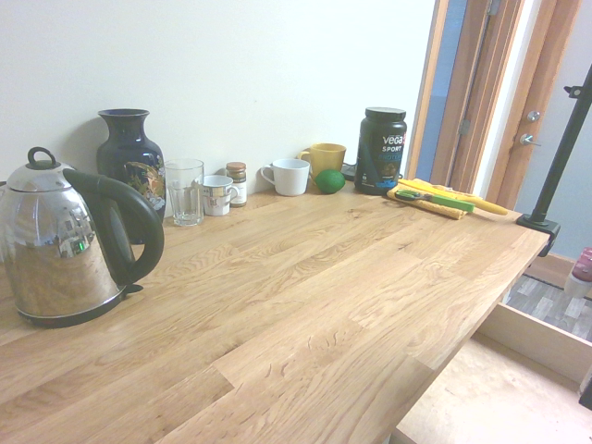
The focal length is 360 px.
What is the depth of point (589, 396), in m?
0.444
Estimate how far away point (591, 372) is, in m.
0.479
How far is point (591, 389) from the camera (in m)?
0.439
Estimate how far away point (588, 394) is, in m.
0.444
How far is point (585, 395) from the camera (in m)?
0.447
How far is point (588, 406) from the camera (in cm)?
45.0
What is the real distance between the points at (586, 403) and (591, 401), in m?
0.007
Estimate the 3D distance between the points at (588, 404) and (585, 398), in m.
0.009
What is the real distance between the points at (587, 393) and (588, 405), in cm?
1.9
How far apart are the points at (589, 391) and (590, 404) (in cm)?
2.0
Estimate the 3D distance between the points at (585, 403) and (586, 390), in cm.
2.1
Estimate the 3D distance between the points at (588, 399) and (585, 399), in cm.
0.3
